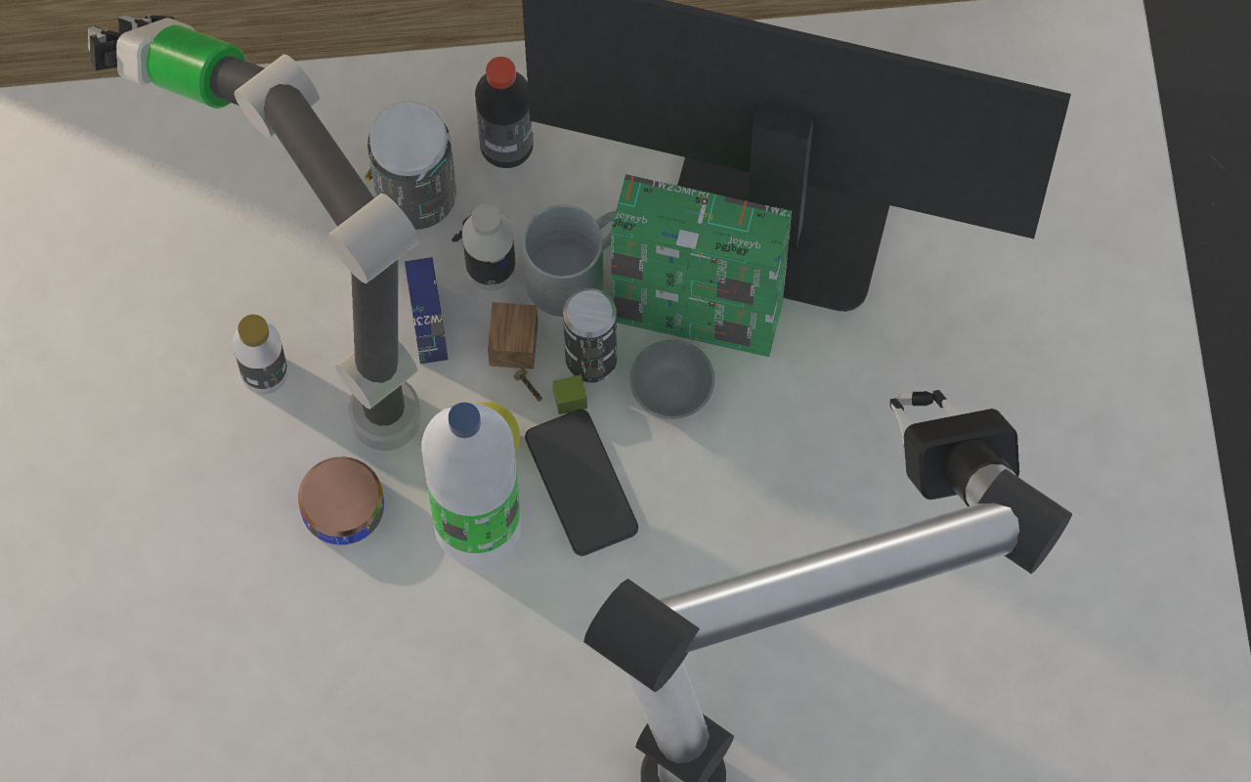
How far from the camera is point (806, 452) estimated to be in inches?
147.08

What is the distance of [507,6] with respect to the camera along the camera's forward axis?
4188mm

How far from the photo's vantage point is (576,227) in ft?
12.346

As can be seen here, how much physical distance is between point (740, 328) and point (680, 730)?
1.902 feet

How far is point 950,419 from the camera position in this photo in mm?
3326

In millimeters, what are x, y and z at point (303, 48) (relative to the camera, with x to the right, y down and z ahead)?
(-372, -395, 4237)

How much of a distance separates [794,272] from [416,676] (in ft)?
1.890

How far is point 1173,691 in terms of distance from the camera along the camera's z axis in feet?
11.958

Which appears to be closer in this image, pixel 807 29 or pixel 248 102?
pixel 248 102

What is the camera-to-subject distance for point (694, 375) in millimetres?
3759

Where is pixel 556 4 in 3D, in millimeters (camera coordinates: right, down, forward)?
(-65, -367, 3482)

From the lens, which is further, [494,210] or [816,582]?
[494,210]

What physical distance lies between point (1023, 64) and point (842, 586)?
1.014 meters

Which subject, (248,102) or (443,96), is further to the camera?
(443,96)

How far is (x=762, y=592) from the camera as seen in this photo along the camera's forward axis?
3.000 m

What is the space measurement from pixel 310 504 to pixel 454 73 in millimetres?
514

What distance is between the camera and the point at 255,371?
3701 mm
